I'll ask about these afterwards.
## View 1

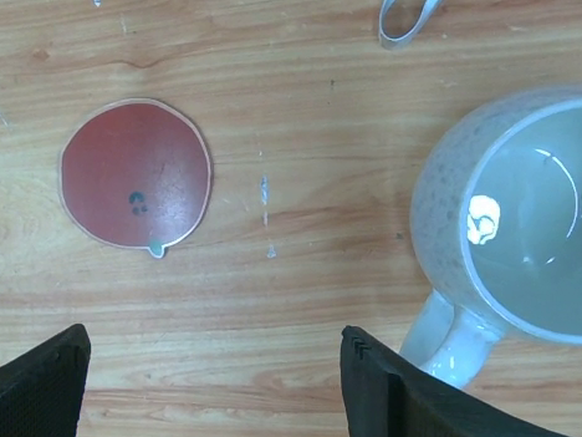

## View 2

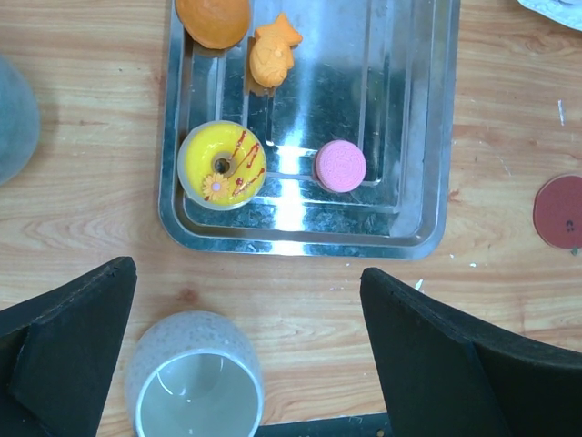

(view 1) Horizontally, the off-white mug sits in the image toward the right.
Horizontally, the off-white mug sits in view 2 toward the left.
